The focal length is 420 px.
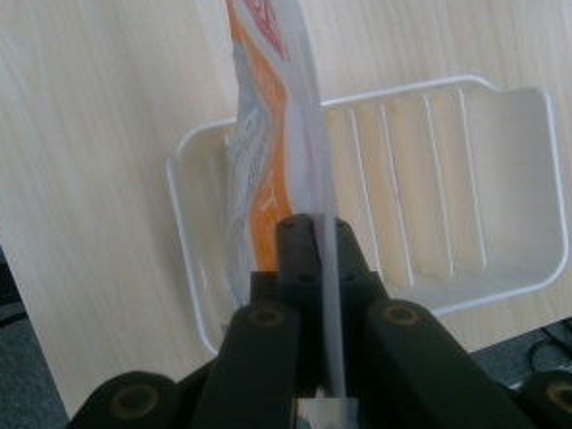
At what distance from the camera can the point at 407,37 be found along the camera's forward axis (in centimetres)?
33.9

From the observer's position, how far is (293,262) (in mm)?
90

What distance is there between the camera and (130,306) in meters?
0.323

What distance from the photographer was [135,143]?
12.26 inches

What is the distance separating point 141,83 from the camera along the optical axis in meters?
0.308

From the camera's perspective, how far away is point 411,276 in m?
0.292

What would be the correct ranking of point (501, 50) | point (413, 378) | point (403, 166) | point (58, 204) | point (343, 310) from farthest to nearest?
point (501, 50) > point (58, 204) > point (403, 166) > point (343, 310) > point (413, 378)

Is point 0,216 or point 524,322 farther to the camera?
point 524,322

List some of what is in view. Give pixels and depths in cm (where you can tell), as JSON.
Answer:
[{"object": "pouch", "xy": [272, 114]}, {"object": "bin", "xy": [499, 199], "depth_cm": 30.2}]

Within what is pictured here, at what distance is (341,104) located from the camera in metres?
0.282

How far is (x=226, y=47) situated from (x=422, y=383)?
0.306m

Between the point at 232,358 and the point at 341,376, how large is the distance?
0.023 meters

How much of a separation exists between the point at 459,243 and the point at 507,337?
14.6cm

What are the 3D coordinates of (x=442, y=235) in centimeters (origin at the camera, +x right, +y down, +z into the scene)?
(10.7, 1.5, 29.1)

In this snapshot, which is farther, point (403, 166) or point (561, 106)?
point (561, 106)

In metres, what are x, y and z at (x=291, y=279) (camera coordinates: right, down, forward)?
(0.001, 0.013, 0.084)

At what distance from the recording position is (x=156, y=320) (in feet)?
1.074

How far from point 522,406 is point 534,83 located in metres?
0.379
